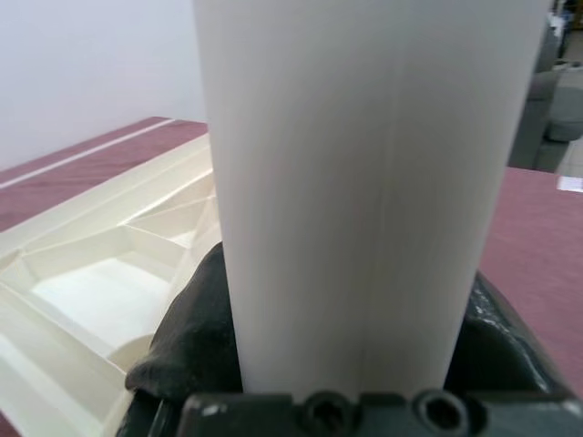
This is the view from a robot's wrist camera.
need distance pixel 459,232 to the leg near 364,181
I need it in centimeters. Roughly 2.0 centimeters in a straight line.
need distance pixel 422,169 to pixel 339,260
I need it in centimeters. Roughly 2.0 centimeters in a straight line.
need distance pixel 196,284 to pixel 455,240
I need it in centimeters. Roughly 4.7 centimeters in a straight line.
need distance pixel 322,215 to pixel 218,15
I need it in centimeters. Roughly 3.3 centimeters in a straight line.
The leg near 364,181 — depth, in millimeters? Estimated at 56 millimeters.
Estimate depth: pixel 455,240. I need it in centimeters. 6.2 centimeters.
